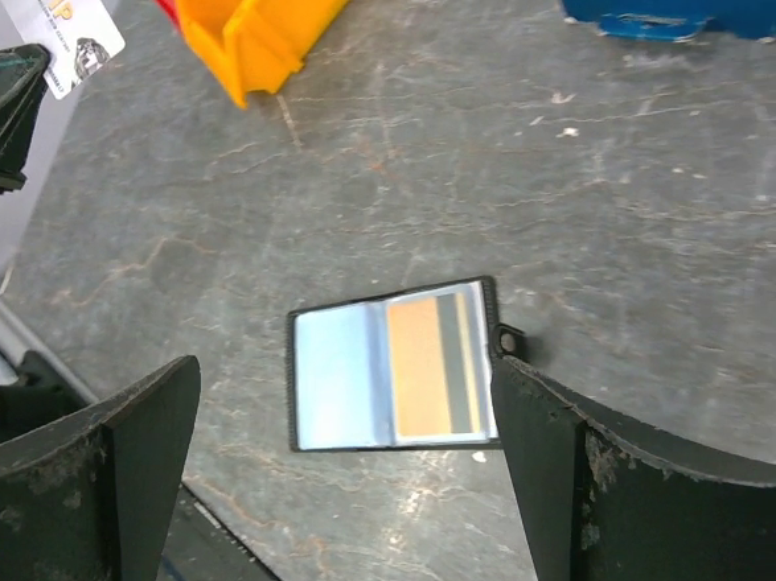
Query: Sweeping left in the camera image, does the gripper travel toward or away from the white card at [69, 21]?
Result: Toward
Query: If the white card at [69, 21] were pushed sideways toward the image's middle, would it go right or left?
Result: Right
